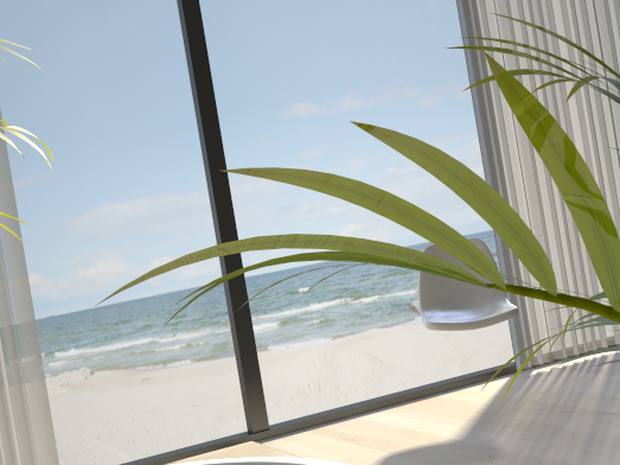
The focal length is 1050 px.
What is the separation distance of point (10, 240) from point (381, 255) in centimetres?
350

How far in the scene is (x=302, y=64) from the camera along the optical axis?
49.6ft

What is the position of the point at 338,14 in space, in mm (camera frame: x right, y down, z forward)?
(413, -3156, 15178)

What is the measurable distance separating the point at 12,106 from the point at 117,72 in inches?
58.6

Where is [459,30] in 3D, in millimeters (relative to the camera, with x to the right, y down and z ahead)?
(2201, -2979, 15380)

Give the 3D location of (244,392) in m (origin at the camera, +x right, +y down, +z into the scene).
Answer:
(-0.27, 0.65, 4.31)

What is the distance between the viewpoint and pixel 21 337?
3.85 m

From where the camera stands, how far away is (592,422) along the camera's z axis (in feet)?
12.0

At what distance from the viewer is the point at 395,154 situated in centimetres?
1528

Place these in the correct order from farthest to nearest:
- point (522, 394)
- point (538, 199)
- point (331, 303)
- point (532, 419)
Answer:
point (331, 303) → point (538, 199) → point (522, 394) → point (532, 419)

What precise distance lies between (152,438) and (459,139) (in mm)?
6112

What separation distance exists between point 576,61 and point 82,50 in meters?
10.5

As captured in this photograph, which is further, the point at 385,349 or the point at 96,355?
the point at 385,349

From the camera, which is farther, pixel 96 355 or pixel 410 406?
pixel 96 355

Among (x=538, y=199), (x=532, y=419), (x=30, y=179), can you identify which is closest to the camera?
(x=532, y=419)

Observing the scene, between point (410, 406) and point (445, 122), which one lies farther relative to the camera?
point (445, 122)

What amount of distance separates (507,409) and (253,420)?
3.38ft

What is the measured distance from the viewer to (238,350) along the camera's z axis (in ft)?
14.1

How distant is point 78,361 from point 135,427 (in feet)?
3.95

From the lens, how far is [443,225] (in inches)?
19.3

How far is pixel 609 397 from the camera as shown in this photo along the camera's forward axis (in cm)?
401

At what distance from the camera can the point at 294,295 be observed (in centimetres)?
1503

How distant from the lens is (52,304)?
14.1 meters
